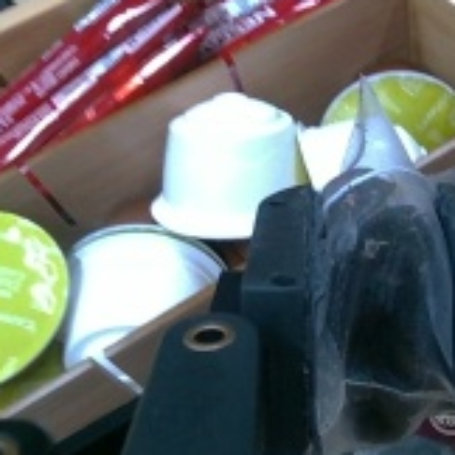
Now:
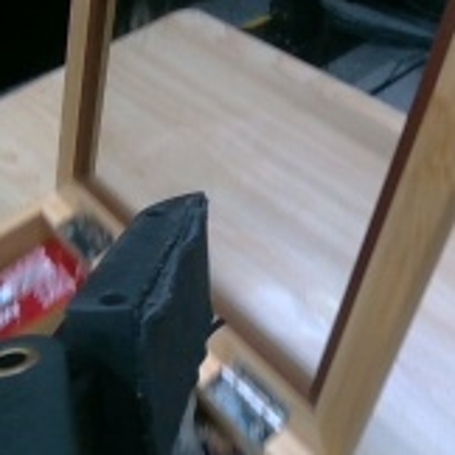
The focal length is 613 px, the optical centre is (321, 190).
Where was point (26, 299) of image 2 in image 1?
[281, 1]
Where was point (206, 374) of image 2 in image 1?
out of view
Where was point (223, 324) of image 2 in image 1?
out of view
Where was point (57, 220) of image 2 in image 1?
out of view
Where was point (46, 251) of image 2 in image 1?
out of view
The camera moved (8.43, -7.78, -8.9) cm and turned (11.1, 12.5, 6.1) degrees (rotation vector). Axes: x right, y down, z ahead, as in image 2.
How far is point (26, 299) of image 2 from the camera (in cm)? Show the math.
Match in image 1: (281, 1)
Lens distortion: small
With the camera's turn undone = (281, 1) rotated by (-11.1, -12.5, -6.1) degrees = (133, 133)
Disparity in y = 133 - 299 = -166 px
Pixels from centre = 133 - 190 = -57 px
Depth = (focal length × move down - pixels from centre × move ahead) / disparity = (613 × (-7.78) - (-57) × (-8.9)) / (-166) = (-4769.14 - 507.3) / (-166) = -5276.44 / (-166) = 31.8 cm
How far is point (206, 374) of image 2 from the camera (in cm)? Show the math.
Match in image 1: out of view, so can't triangulate
Depth by eye ≈ 26.7 cm
